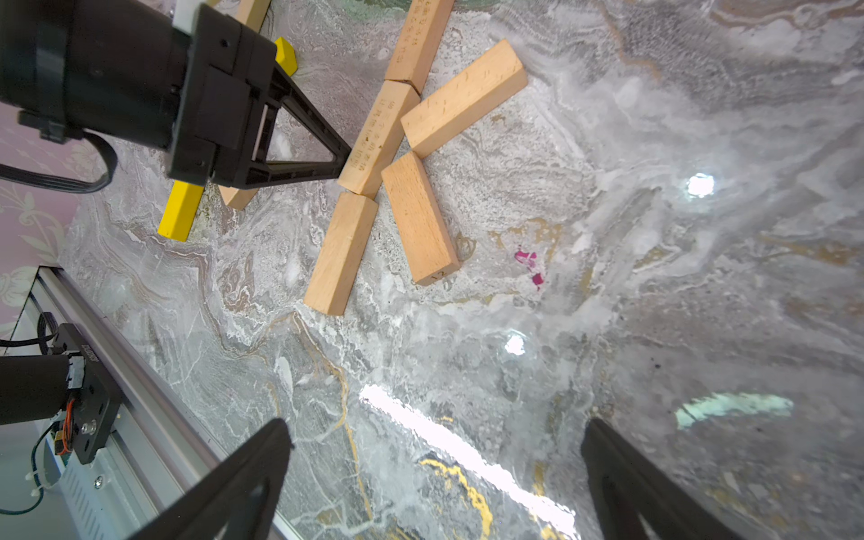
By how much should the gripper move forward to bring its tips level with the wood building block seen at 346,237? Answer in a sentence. The along-axis distance from the fingertips to the wood building block seen at 346,237 works out to 12 cm.
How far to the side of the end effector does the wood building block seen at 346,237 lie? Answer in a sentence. The arm's lateral step to align the jaws with the wood building block seen at 346,237 is 6 cm left.
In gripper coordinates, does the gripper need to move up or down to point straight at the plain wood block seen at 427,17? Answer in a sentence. In the tool frame, the vertical direction toward the plain wood block seen at 427,17 is up.
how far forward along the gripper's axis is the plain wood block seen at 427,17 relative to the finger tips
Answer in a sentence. Along the gripper's pointing direction, the plain wood block seen at 427,17 lies ahead of the fingertips by 19 cm.
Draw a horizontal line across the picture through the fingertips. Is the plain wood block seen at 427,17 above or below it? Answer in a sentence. The plain wood block seen at 427,17 appears above the fingertips in the picture.
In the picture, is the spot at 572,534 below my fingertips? Yes.
